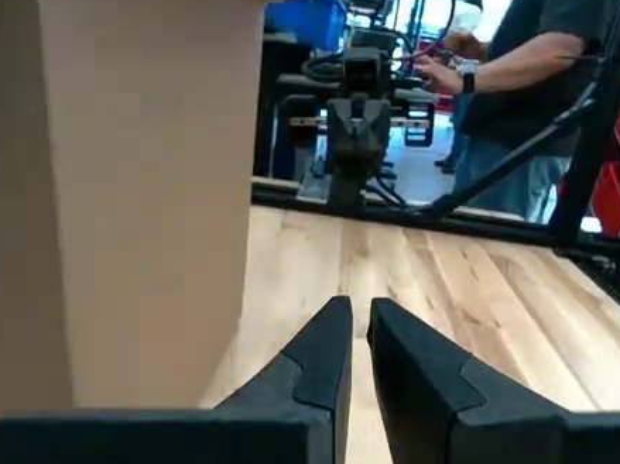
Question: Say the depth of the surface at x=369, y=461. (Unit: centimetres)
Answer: about 30.2 centimetres

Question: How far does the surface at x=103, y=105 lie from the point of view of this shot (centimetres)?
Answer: about 15.2 centimetres

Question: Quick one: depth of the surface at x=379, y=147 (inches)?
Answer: about 22.4 inches

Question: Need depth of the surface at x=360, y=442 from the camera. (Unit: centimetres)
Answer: about 31.7 centimetres

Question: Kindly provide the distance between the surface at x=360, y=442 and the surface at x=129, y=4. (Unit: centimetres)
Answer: about 29.3 centimetres

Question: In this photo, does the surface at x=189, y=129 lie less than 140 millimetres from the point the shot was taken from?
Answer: nope

